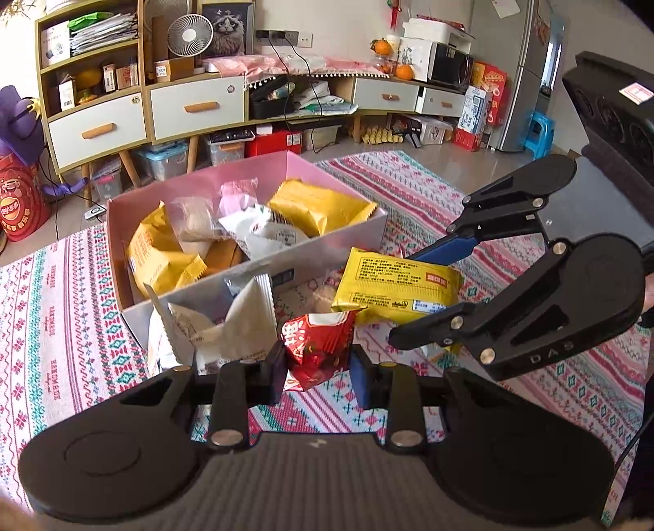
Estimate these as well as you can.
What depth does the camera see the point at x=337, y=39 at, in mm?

1256

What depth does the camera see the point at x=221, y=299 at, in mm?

221

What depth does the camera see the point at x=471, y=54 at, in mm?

1399

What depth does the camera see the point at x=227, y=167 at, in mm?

361

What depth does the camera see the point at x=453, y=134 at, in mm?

1810

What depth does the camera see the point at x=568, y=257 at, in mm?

101

